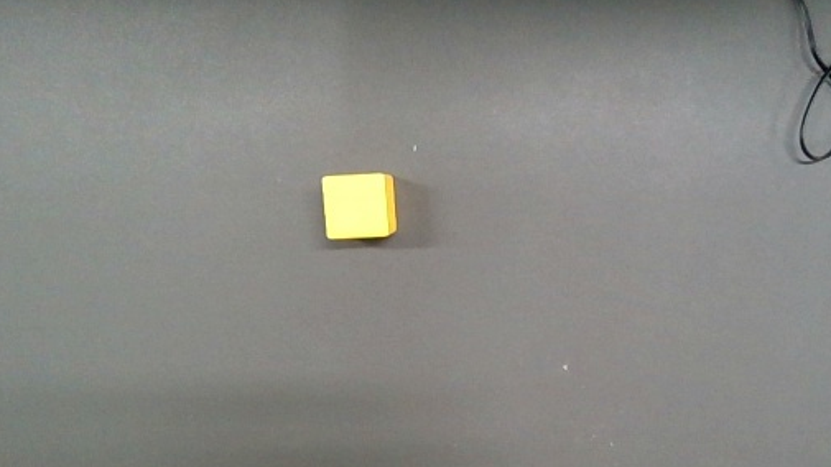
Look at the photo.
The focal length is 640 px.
- For a two-finger grasp, how wide is the small yellow cube? Tell me briefly.
- That'd be about 55 millimeters.
- Give me the depth of the small yellow cube. Tell me briefly.
- The camera is 509 millimeters from the small yellow cube.
